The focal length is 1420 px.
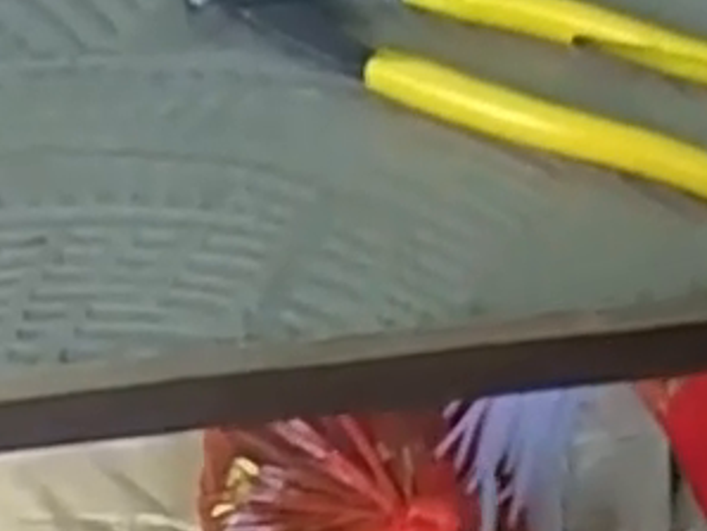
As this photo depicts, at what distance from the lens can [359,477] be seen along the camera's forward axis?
3.398 feet

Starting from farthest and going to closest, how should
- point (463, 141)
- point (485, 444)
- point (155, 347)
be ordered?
point (485, 444) → point (463, 141) → point (155, 347)

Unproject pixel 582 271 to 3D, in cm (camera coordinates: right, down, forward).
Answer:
(6.0, 0.1, 36.9)

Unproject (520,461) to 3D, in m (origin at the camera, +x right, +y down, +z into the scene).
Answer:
(0.115, 0.135, 0.966)

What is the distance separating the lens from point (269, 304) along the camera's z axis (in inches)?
14.29

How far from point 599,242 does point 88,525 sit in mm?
750

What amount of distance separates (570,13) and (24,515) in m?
0.753

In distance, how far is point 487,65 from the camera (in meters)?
0.407

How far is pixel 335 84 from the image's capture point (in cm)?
40.2

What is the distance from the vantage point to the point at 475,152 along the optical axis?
393 mm

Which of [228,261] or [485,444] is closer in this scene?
[228,261]

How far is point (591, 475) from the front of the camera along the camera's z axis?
46.14 inches

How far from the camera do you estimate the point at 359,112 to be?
0.398 metres

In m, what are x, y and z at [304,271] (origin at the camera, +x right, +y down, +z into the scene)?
(-0.012, 0.002, 0.369)

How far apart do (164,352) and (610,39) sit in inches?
6.05

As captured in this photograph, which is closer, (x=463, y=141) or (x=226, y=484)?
(x=463, y=141)

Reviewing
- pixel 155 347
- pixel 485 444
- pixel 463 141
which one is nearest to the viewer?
pixel 155 347

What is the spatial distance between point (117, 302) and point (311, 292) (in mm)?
49

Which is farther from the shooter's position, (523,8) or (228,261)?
(523,8)

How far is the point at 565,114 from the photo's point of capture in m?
0.391

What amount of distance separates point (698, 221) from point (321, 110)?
108 millimetres

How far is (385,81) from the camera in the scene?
397 mm
